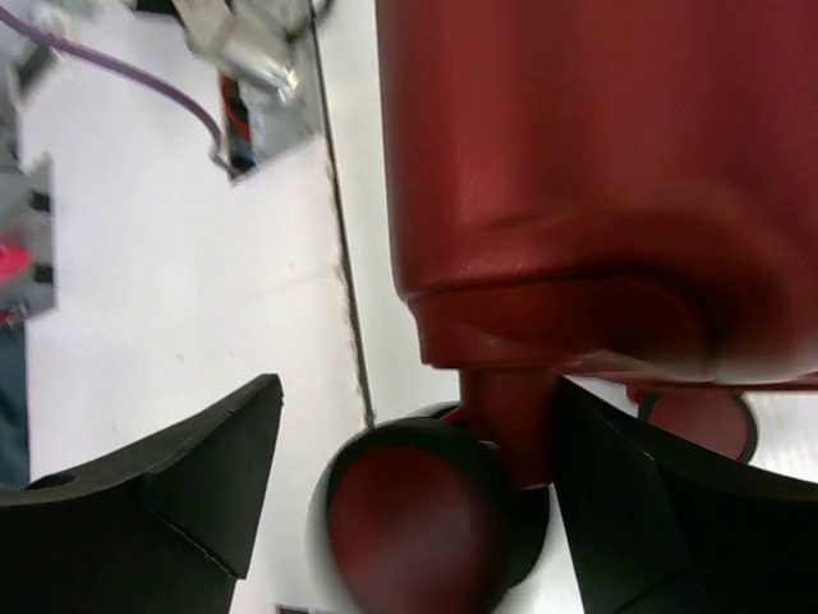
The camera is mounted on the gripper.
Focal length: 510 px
**Question:** How far is the black double caster wheel at column 430, row 534 displaced sideways from the gripper fingers? A rough figure will do.
**Answer:** Right: 6 mm

